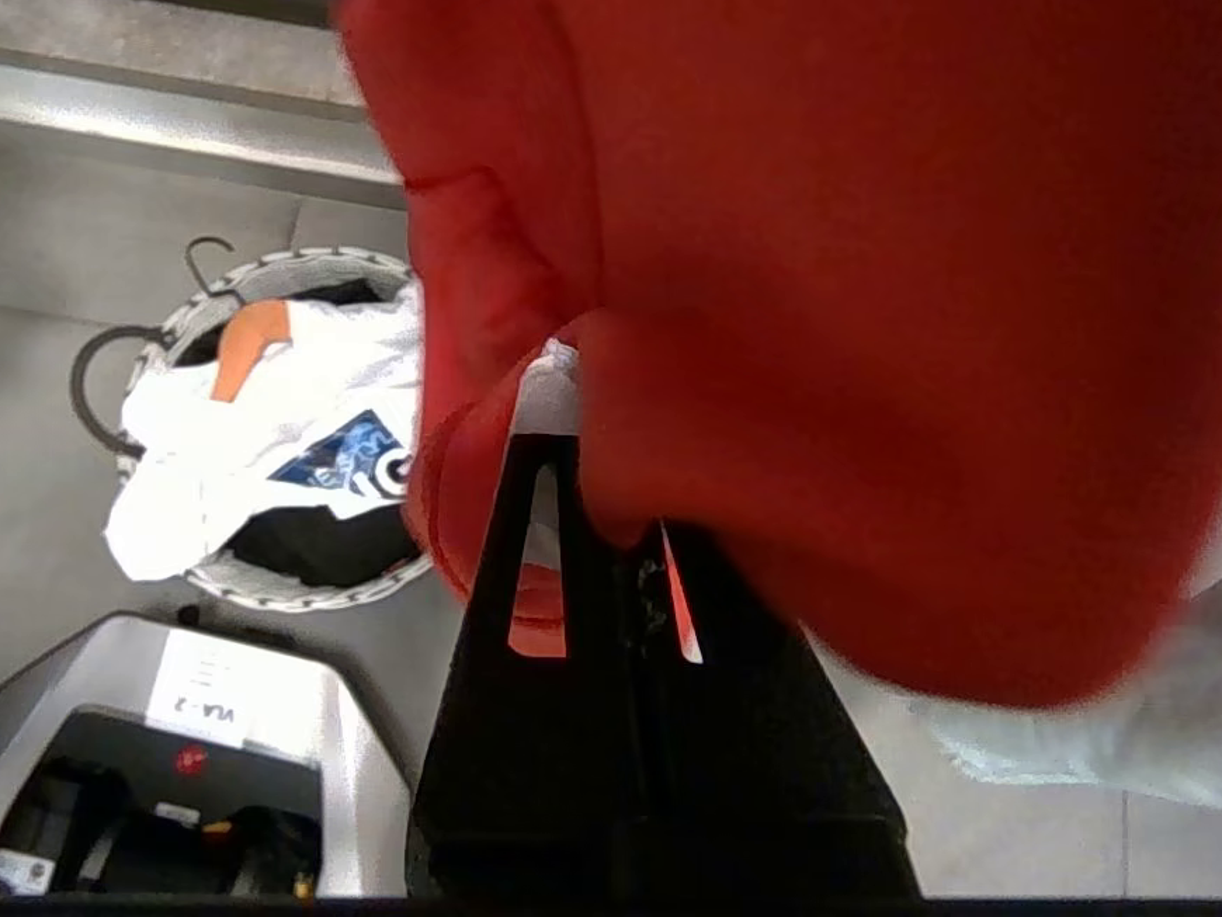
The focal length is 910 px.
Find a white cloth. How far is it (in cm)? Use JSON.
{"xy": [306, 444], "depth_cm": 80.5}
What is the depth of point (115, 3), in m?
0.958
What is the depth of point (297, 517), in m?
0.842
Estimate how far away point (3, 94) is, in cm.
111.0
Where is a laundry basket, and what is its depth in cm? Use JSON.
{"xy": [287, 273], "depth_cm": 85.6}
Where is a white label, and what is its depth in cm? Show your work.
Location: (200, 704)
Edge pixels: (193, 735), (217, 642)
Apparent size = sqrt((217 - 193)^2 + (735 - 642)^2) = 96 px
True size: about 8.8 cm
Depth = focal length * true size / apparent size = 910 * 8.8 / 96 = 83.4 cm
